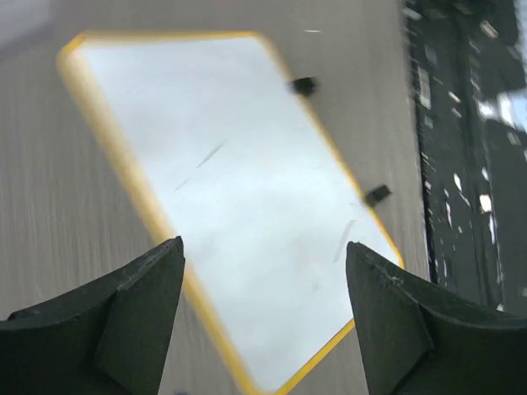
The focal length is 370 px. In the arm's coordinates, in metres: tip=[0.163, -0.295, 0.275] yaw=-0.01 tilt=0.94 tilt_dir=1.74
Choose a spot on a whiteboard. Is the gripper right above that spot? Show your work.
Whiteboard: at (239, 181)
Where the gripper would land: (314, 234)
Error right in the image ≈ -0.061 m
Error up in the image ≈ 0.045 m
Image right, in the arm's axes = (cos(yaw), sin(yaw)) = (cos(-0.01), sin(-0.01)) = (1.000, -0.010)
Image up, in the arm's axes = (-sin(yaw), cos(yaw)) = (0.010, 1.000)
Move = error right × image right + error up × image up = -0.061 × (1.000, -0.010) + 0.045 × (0.010, 1.000) = (-0.061, 0.046) m
Target = tip + move = (0.163, -0.295) + (-0.061, 0.046) = (0.102, -0.249) m
Length of the move = √((-0.061)² + 0.046²) = 0.076 m
Lined up (within 0.02 m)? 0.076 ≥ 0.02, so no
